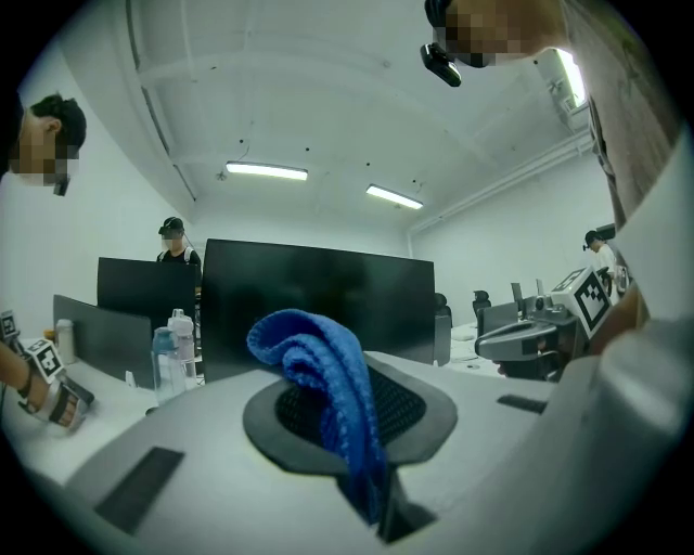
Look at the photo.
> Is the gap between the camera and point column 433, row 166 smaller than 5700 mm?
Yes.
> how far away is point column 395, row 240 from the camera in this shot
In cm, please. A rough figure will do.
417 cm.
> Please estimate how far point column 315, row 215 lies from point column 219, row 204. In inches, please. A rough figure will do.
83 in.
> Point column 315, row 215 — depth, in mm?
3505 mm.
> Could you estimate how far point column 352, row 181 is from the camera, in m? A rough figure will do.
2.97 m.
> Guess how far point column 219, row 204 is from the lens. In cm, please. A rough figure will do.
282 cm.
